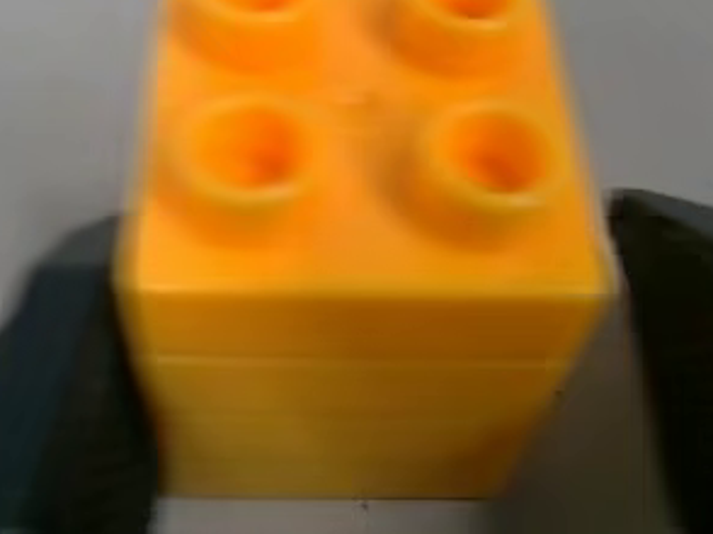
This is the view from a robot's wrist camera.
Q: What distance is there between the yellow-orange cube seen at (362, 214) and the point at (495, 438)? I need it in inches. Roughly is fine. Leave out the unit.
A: 1
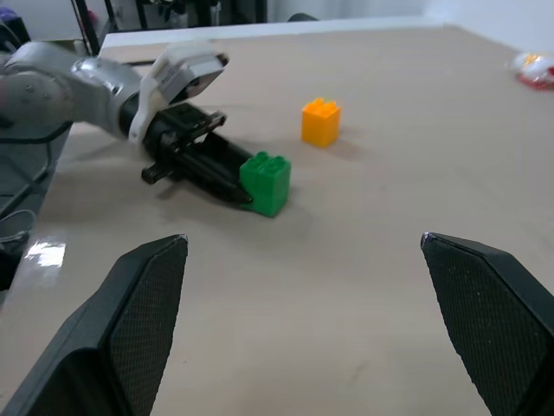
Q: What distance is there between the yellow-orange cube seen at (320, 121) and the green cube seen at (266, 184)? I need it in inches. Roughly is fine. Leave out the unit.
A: 5
